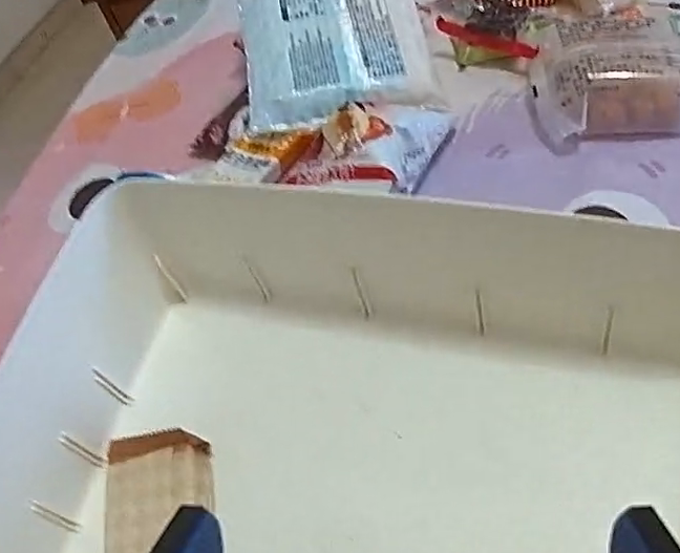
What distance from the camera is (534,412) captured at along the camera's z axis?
10.82 inches

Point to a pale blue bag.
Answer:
(335,43)

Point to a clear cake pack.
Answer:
(623, 85)

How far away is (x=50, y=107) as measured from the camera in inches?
78.40

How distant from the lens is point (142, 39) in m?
0.608

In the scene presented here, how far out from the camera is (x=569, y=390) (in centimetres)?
27.6

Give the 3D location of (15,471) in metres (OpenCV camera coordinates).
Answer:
(-0.157, 0.087, 0.267)

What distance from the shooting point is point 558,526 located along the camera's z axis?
0.241 m

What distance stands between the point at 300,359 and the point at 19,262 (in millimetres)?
263

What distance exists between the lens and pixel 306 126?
15.91 inches

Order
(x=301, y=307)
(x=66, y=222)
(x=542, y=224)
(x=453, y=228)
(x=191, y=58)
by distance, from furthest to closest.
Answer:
(x=191, y=58)
(x=66, y=222)
(x=301, y=307)
(x=453, y=228)
(x=542, y=224)

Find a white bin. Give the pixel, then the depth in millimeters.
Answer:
(372, 221), 272 millimeters

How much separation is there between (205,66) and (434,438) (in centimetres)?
39.5

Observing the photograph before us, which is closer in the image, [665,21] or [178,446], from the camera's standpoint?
[178,446]

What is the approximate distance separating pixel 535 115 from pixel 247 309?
0.714ft

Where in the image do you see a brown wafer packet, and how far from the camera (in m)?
(162, 484), 0.286 m

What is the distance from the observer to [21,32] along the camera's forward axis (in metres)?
2.271

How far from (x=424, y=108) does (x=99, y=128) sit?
0.302m

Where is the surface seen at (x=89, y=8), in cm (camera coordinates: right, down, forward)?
(-109.0, -115.9, 244.6)

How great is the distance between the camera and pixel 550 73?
369 mm

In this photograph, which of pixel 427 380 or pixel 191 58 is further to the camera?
pixel 191 58
